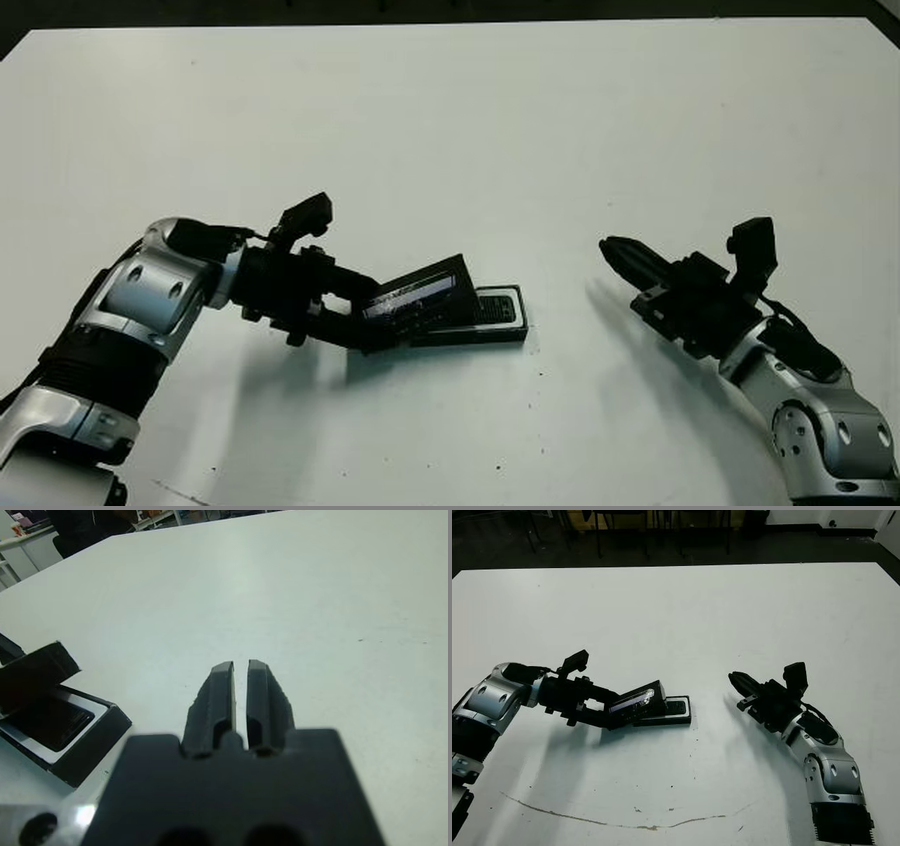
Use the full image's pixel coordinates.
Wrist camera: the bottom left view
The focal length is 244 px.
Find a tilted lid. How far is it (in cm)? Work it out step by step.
Position in the image: (24, 676)
Edge pixels: (9, 662), (27, 704)
Apparent size = sqrt((27 - 9)^2 + (704 - 662)^2) = 46 px
Physical size: about 2.9 cm
Depth = focal length * physical size / apparent size = 244 * 2.9 / 46 = 15.4 cm
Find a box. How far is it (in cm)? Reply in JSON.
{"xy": [92, 749], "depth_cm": 15.3}
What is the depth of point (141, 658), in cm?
24.1
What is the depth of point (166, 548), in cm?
54.1
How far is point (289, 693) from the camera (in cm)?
16.4
